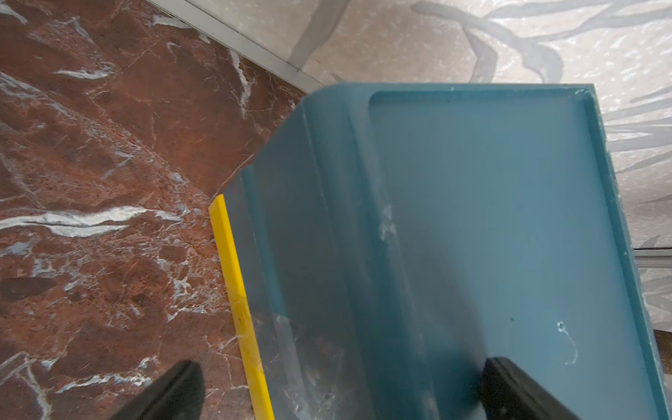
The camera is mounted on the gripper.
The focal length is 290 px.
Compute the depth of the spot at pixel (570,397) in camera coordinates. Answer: 0.117 metres
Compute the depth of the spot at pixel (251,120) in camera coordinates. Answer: 0.298 metres
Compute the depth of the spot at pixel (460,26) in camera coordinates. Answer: 0.266 metres
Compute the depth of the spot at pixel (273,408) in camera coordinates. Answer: 0.189 metres
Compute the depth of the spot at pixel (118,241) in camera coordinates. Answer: 0.233 metres
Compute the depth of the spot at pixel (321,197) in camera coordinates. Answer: 0.079 metres
